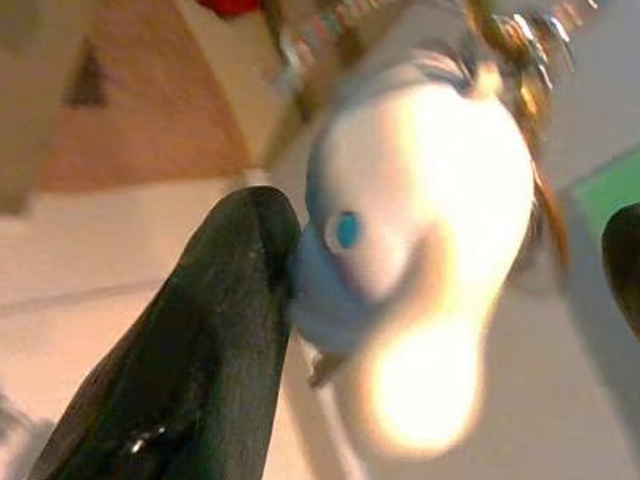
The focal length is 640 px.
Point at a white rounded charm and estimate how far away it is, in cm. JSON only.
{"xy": [419, 225], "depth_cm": 7.8}
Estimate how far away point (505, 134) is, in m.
0.09
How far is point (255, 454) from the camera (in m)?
0.07
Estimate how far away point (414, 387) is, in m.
0.08
